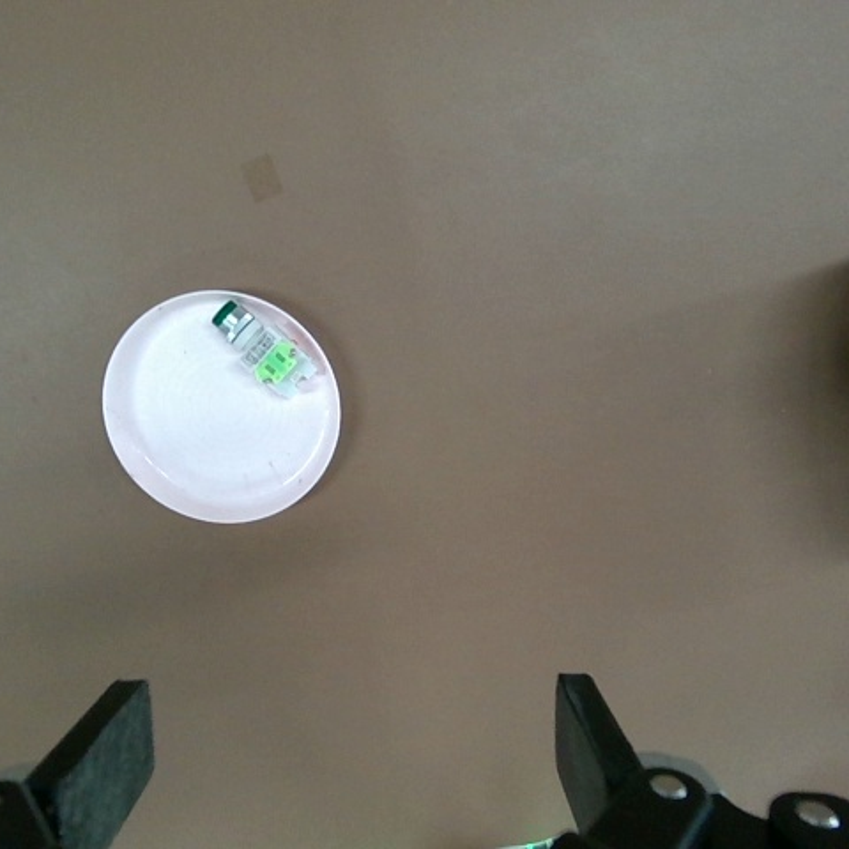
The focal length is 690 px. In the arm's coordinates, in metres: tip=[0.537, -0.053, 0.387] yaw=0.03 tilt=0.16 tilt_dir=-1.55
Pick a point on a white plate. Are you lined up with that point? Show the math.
White plate: at (221, 450)
Spot straight below the gripper: (388, 387)
Offset right in the picture: about -0.137 m
Offset up in the picture: about -0.049 m
Picture right, in the arm's axes = (cos(yaw), sin(yaw)) = (cos(0.03), sin(0.03)) = (1.000, 0.030)
Picture up, in the arm's axes = (-sin(yaw), cos(yaw)) = (-0.030, 1.000)
Move = offset right * picture right + offset up * picture up = -0.137 * (1.000, 0.030) + (-0.049) * (-0.030, 1.000) = (-0.136, -0.053) m
Goal = tip + move = (0.537, -0.053) + (-0.136, -0.053) = (0.401, -0.106) m
Length of the move = sqrt((-0.136)^2 + (-0.053)^2) = 0.146 m
Lined up (within 0.02 m)? 0.146 >= 0.02, so no
